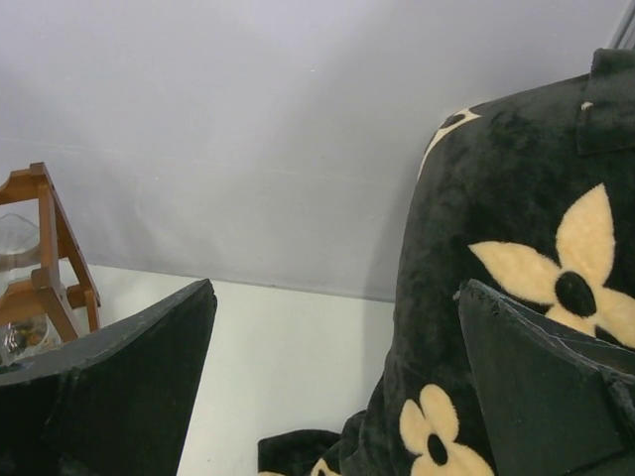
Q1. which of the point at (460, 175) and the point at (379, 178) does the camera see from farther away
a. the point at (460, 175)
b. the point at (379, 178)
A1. b

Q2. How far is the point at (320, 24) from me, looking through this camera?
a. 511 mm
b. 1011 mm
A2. a

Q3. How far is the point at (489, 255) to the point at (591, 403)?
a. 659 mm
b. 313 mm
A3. b

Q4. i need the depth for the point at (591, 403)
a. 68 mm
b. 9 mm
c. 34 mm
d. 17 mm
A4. a

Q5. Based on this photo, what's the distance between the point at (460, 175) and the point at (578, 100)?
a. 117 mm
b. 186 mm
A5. a

